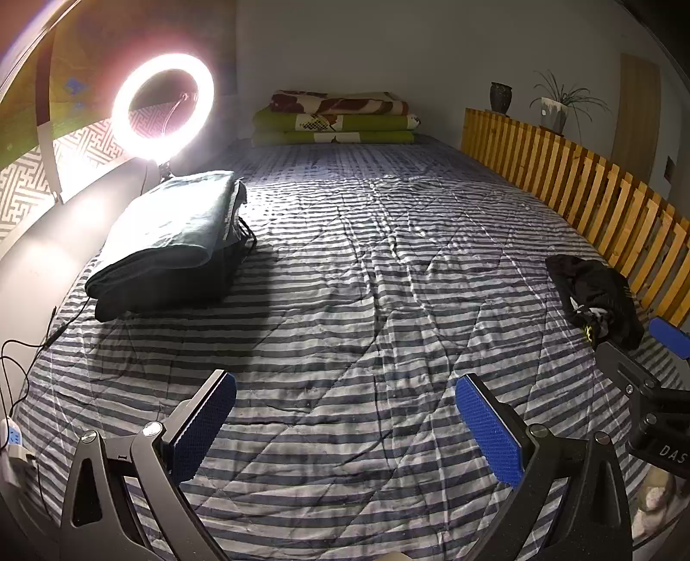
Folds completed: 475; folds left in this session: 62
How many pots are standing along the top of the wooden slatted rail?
Two pots
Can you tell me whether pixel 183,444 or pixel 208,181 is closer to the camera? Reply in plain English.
It looks like pixel 183,444 is nearer.
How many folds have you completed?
475 folds
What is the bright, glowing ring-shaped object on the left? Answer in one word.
Light
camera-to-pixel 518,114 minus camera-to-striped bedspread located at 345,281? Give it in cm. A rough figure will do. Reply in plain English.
by 83 centimetres
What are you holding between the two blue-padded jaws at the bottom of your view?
I'm not holding anything between them.
